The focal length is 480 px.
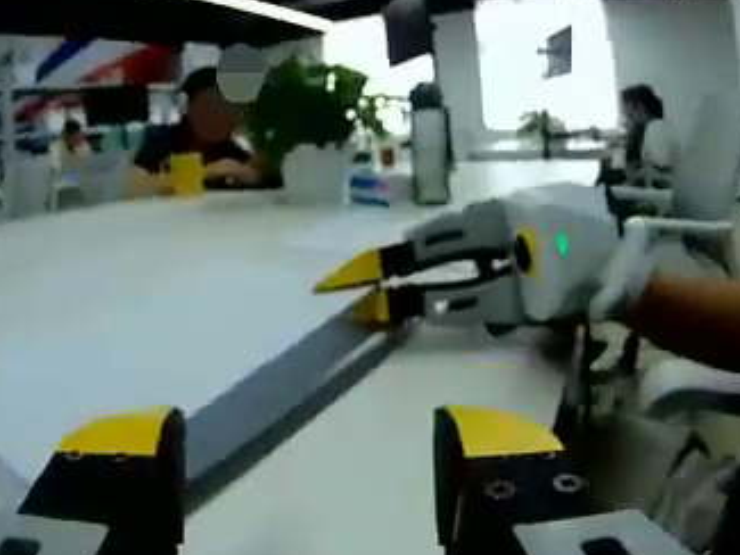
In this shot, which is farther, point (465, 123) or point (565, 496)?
point (465, 123)

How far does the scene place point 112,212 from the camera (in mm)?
1037

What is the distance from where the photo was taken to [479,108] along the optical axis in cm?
551.0

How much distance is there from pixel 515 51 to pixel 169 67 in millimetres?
4409

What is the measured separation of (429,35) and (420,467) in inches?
85.61

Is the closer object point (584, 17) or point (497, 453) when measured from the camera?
point (497, 453)

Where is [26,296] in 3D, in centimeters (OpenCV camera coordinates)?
(-35.5, 3.2, 41.1)

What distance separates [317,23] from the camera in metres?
5.451

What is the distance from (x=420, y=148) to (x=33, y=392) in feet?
2.541

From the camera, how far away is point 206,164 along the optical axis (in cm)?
135.5

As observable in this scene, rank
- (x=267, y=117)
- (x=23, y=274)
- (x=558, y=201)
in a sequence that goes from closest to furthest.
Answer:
(x=558, y=201), (x=23, y=274), (x=267, y=117)

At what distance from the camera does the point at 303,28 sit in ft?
18.359

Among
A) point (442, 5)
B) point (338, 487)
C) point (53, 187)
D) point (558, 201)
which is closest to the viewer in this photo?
point (338, 487)

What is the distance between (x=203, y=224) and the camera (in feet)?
2.664

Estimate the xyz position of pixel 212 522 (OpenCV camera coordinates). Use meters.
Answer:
(-0.055, 0.095, 0.159)

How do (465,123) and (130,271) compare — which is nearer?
(130,271)

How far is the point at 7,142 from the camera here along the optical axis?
3859mm

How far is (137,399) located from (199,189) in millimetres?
1166

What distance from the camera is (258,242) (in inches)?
25.40

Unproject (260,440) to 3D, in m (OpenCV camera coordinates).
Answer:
(-0.049, 0.078, 0.216)

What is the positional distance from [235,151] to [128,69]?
4791mm

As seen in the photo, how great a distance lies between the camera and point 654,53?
4328mm

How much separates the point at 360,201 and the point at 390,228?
277mm
